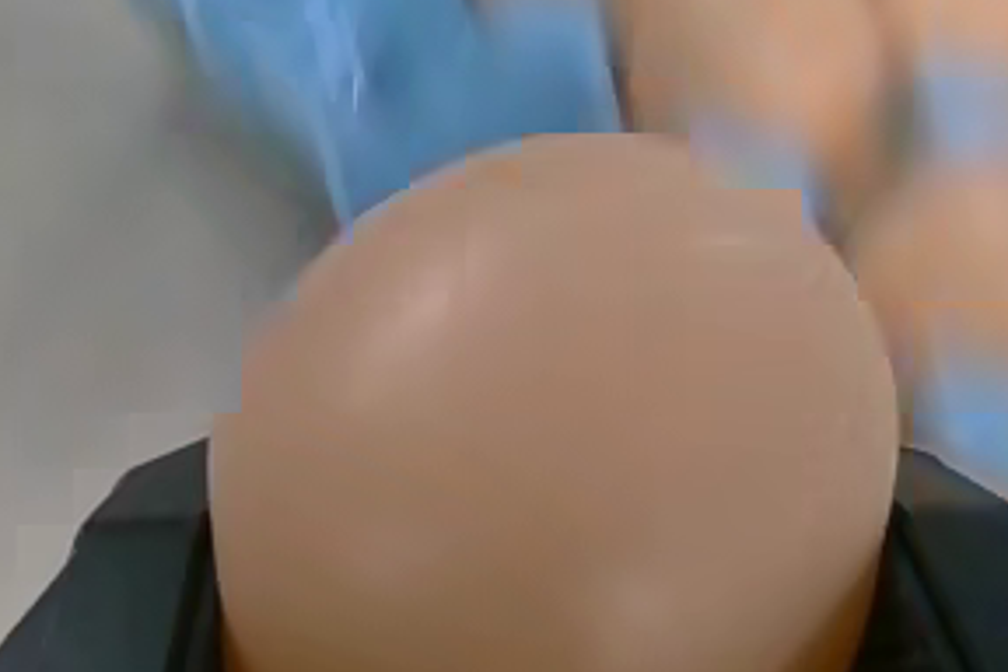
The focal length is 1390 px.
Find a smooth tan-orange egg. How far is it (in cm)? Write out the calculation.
Pixel: (554, 453)
Opposite edges: (211, 511), (887, 511)
Size in pixels = 887 - 211 = 676 px
Actual size ~ 3.6 cm
Distance from the camera = focal length * actual size / size in pixels = 1390 * 3.6 / 676 = 7.4 cm
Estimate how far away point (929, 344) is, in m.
0.189
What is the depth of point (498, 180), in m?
0.079
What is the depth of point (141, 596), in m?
0.070
